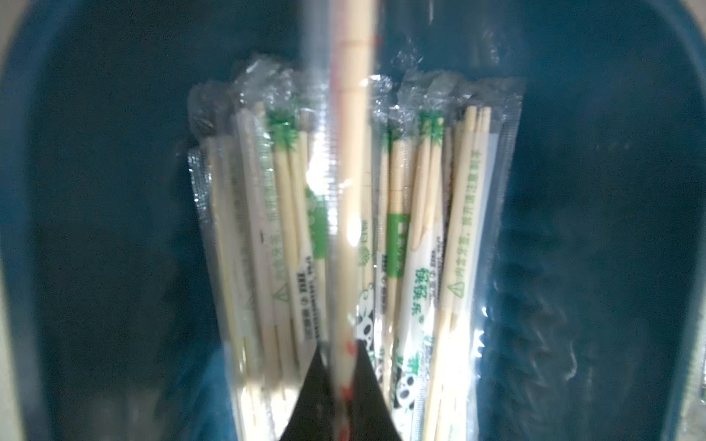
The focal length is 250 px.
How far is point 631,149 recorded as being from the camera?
6.9cm

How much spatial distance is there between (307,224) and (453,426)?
115mm

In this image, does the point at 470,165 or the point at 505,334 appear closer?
the point at 470,165

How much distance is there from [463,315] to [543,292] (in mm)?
36

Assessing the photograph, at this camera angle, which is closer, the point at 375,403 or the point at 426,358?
the point at 375,403

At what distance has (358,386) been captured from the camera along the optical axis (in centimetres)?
7.1

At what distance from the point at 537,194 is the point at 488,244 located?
2.7cm

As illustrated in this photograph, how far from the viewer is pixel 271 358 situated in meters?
0.10

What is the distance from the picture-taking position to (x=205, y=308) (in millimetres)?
99

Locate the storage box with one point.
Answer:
(592,191)

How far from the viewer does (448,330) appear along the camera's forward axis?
10.7 centimetres

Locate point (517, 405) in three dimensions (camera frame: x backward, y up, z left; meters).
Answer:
(-0.119, -0.087, -0.085)

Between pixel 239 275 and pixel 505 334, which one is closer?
pixel 239 275

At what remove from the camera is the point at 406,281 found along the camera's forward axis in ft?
0.34

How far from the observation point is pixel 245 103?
0.08 m

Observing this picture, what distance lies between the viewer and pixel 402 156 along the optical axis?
0.319ft

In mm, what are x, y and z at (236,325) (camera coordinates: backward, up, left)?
(-96, -40, 41)

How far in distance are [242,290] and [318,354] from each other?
3.6 centimetres
